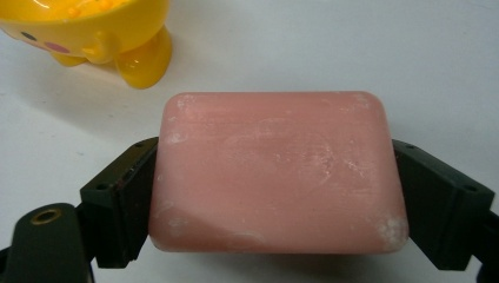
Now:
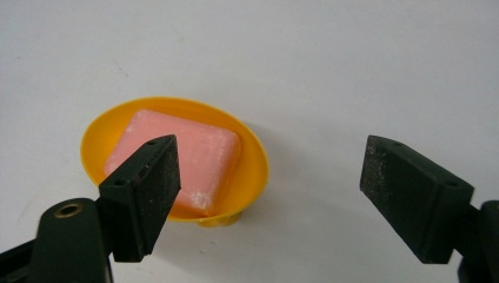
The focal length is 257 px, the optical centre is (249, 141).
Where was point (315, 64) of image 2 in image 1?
out of view
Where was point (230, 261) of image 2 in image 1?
[140, 124]
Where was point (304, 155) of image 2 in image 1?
[247, 17]
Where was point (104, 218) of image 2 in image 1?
on the gripper
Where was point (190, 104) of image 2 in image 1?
out of view
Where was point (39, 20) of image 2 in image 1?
out of view
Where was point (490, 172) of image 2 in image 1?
[474, 28]
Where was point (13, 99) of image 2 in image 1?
out of view
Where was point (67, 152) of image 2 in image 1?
out of view
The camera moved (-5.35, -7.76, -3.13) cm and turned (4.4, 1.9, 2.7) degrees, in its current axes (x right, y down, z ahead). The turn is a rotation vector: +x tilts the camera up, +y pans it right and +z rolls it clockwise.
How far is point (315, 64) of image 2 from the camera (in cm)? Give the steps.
Same point in image 1: out of view, so can't triangulate
Depth by eye ≈ 24.1 cm
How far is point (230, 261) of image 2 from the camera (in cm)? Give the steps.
Same point in image 1: (140, 124)
Lens distortion: small
Corrected for the turn = (140, 124) rotated by (-4.4, -1.9, -2.7) degrees = (130, 149)
Disparity in y = 149 − 261 = -112 px
Pixels from centre = 149 − 141 = 8 px
Depth = (focal length × move down − pixels from centre × move ahead) / disparity = (257 × (-7.76) − 8 × (-3.13)) / (-112) = (-1994.32 − (-25.04)) / (-112) = -1969.28 / (-112) = 17.6 cm
